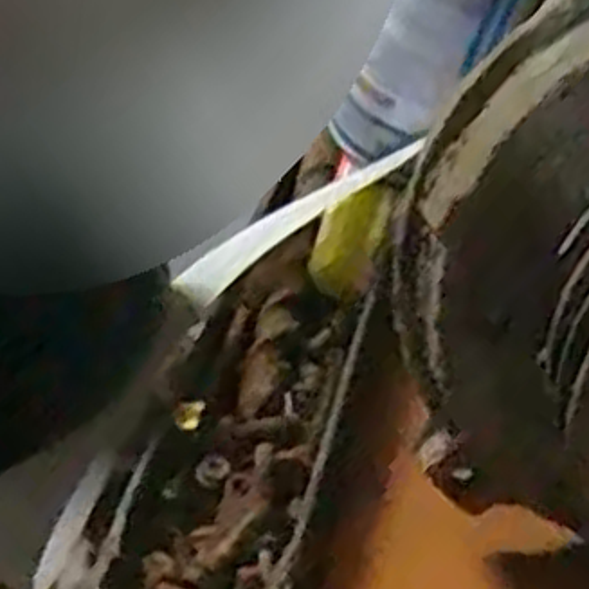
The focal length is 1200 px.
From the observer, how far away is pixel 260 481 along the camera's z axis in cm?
42.0

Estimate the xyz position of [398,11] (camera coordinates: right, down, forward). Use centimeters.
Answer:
(4.4, -11.9, 50.4)

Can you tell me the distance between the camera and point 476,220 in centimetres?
33.8

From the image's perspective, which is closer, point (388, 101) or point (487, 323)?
point (487, 323)

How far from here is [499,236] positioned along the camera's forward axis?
337 millimetres

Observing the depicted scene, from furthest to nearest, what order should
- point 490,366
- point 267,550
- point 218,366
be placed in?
point 218,366
point 267,550
point 490,366

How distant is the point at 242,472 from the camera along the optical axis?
0.424m

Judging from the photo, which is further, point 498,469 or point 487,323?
point 498,469

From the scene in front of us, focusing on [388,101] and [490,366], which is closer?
[490,366]

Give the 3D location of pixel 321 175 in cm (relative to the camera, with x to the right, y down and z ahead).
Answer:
(1.2, -5.4, 54.7)

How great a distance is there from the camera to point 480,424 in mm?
383

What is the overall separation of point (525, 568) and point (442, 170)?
14.0cm

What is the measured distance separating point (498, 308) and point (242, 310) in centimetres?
16.3

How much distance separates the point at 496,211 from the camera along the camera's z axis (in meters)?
0.334

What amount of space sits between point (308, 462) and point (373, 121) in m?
0.177

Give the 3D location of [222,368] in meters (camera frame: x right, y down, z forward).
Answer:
(-0.029, 0.030, 0.489)

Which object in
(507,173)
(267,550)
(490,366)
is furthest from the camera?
(267,550)

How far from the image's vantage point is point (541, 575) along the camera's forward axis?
401 mm

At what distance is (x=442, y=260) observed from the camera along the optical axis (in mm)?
354

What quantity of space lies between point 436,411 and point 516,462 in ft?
0.101

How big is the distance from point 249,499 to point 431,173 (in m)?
0.132

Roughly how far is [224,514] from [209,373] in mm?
83

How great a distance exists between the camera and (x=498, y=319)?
0.350 meters
